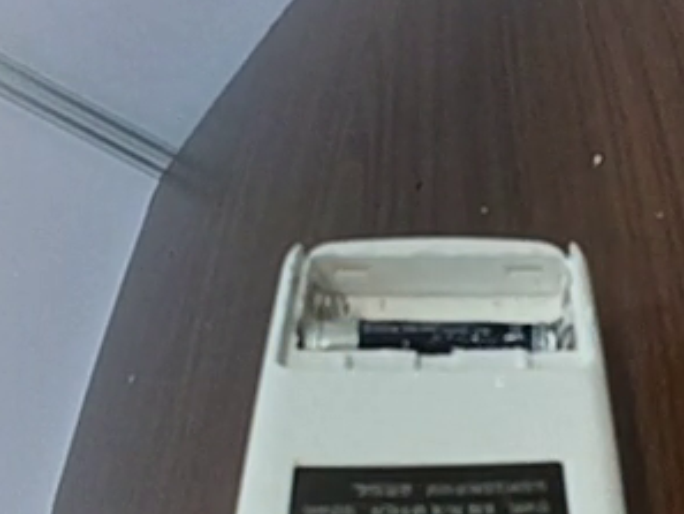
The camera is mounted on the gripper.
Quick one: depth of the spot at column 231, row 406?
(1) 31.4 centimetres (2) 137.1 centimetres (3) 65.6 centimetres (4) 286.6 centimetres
1
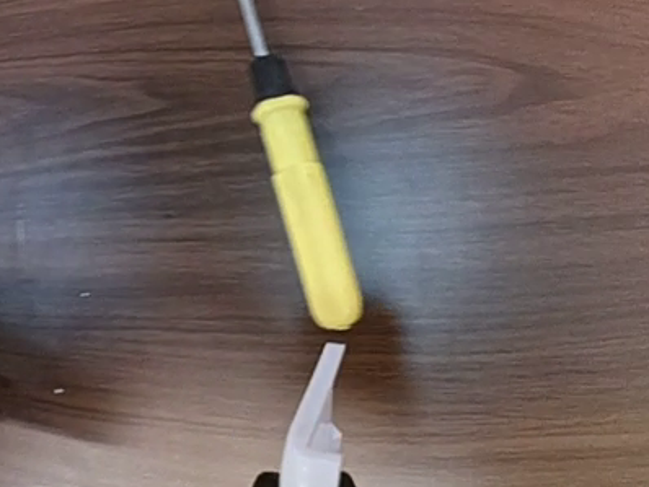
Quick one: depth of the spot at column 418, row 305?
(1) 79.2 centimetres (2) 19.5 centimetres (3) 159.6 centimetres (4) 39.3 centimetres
2
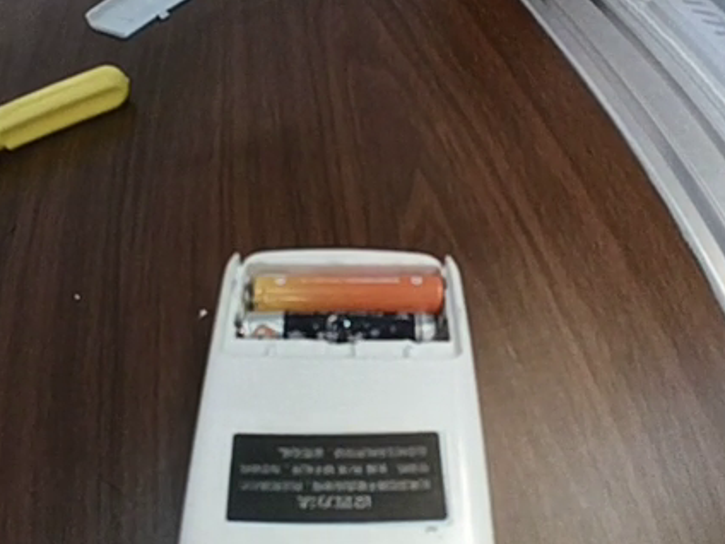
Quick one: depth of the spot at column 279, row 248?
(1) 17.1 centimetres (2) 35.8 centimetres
1
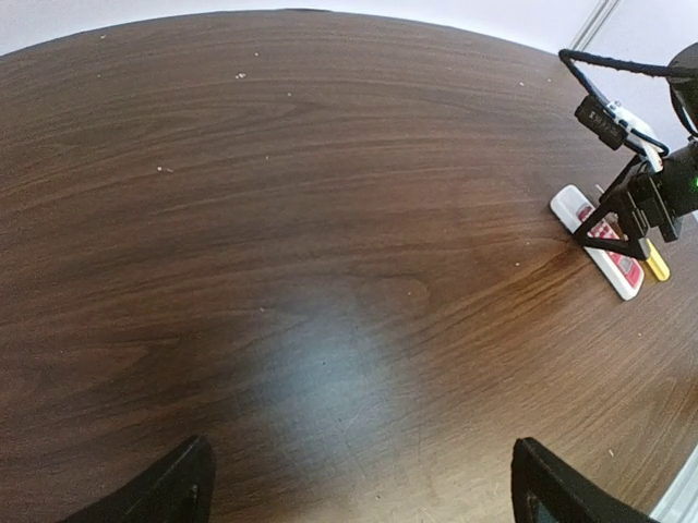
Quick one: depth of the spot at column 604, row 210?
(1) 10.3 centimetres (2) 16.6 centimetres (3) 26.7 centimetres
3
